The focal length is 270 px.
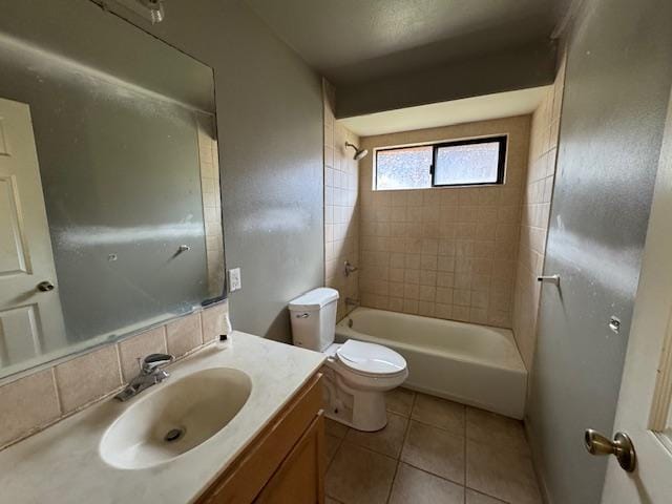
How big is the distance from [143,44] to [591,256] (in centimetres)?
171

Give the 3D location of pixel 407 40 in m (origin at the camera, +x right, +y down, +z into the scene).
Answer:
(0.42, -1.24, 1.56)

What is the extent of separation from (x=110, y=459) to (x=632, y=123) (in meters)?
1.60

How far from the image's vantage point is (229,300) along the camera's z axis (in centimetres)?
130

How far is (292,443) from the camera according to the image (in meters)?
0.87

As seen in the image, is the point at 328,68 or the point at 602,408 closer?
the point at 602,408

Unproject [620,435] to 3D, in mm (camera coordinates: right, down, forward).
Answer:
(543, 350, 510)

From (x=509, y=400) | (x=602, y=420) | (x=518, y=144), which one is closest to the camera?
(x=602, y=420)

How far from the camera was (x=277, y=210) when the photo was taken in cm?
159

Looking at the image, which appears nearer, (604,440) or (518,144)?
(604,440)

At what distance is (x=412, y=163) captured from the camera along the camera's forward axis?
2596mm

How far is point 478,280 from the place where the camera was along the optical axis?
240cm

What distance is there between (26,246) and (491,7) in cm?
208

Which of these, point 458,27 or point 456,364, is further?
point 456,364

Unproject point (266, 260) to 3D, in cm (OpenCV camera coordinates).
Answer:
(-40, 5, 153)

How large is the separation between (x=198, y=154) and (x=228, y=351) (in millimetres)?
832

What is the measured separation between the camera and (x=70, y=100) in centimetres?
76

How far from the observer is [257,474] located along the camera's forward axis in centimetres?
71

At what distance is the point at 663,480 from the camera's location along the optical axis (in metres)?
0.39

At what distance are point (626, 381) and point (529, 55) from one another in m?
1.90

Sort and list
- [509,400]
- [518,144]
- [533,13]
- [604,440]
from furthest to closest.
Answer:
[518,144], [509,400], [533,13], [604,440]

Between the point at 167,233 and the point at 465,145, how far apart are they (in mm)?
2406

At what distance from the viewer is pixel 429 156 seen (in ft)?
8.25
